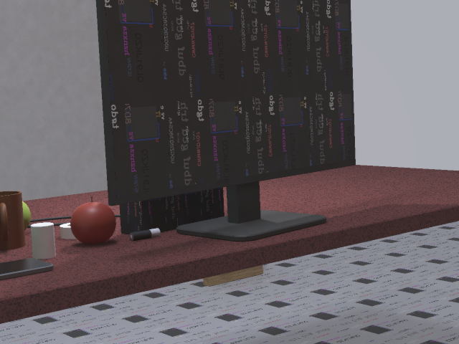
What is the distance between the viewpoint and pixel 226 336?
281.5 cm

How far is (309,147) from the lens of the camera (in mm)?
1474

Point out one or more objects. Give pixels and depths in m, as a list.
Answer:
- monitor (224, 102): 1.316 m
- battery (144, 234): 1.309 m

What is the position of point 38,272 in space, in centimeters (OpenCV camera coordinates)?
(-25.5, 13.5, 109.7)

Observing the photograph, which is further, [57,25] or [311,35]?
[57,25]

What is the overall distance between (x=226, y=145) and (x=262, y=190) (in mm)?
550

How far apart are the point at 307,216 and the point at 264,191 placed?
17.59 inches

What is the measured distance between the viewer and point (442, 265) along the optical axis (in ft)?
12.243

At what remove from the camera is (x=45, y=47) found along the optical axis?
4.974 meters

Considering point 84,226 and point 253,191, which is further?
point 253,191

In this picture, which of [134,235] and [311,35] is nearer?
[134,235]

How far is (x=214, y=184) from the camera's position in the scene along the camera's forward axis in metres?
1.306

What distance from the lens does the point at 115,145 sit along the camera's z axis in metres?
1.163

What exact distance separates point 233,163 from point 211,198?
0.467 ft

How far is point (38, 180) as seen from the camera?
4.967 m

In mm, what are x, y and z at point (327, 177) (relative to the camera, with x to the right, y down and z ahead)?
(247, 14, 2070)

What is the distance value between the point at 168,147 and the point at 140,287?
0.241 metres

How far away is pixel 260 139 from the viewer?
138.0 cm
